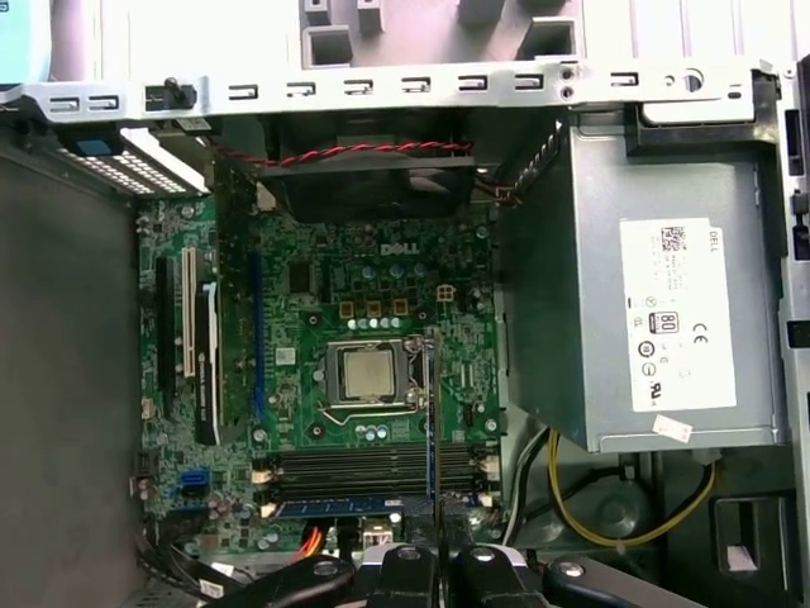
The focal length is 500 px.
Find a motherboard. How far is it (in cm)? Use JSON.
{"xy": [319, 366], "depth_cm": 33.9}
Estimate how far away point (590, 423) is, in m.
0.20
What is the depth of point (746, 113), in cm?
19.5
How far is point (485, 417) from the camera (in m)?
0.34
